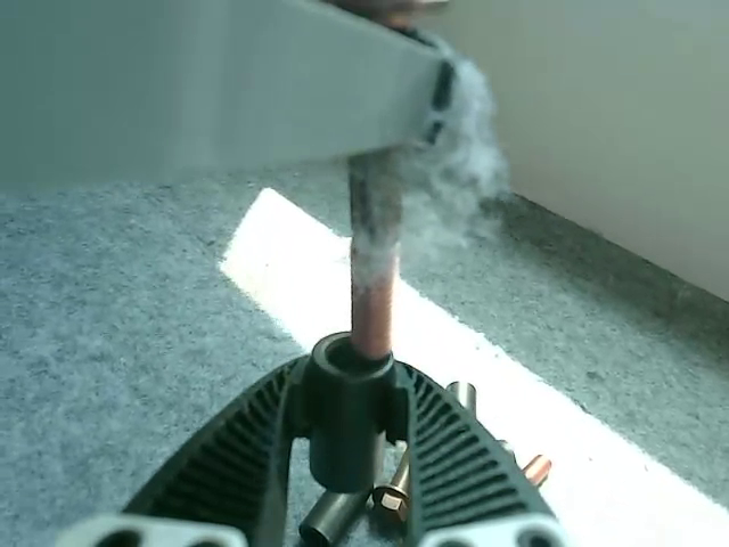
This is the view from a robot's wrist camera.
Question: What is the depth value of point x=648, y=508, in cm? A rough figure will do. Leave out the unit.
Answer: 26

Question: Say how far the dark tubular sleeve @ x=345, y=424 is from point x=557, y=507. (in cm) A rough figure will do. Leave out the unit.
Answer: 18

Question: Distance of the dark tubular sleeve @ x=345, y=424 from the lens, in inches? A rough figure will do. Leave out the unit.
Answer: 4

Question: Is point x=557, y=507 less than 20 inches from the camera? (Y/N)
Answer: Y

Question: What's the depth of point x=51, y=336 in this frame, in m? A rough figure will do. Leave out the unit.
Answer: 0.28

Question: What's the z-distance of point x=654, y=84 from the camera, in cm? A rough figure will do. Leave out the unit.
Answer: 40

